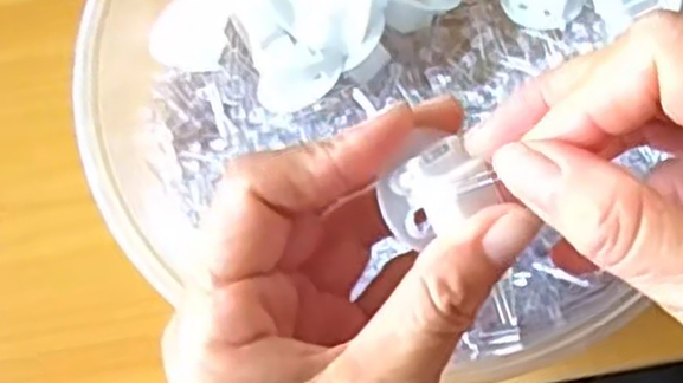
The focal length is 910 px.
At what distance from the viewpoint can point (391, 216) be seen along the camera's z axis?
9.18 inches

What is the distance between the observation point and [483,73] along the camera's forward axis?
1.120 feet

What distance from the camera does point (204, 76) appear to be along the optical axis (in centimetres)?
34.9

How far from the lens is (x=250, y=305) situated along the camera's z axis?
22.2 cm

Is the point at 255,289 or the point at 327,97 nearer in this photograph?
the point at 255,289

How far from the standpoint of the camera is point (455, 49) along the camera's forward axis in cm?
34.2

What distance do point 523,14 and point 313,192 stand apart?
0.159 meters

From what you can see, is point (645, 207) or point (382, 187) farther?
point (382, 187)

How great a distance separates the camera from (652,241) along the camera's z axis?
0.187 metres

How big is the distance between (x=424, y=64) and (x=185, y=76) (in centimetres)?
9.2

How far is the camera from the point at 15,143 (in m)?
0.362

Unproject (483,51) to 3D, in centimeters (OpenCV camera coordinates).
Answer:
(5.4, -5.4, 34.1)

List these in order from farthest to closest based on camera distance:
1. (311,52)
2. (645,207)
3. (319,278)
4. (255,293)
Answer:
(311,52), (319,278), (255,293), (645,207)

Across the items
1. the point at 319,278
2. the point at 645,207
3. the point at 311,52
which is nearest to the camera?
the point at 645,207

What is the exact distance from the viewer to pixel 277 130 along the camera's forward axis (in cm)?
33.3

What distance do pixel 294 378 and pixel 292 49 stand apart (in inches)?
5.82

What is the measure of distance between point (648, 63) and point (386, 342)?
89 mm

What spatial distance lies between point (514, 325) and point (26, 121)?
20.5cm

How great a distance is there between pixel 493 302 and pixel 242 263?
0.110 m

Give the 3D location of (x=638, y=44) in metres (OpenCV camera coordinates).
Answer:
(0.064, -0.032, 0.190)

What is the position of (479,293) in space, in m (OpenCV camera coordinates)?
(0.034, 0.025, 0.221)

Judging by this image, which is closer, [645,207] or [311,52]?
[645,207]

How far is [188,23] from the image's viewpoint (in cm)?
34.8
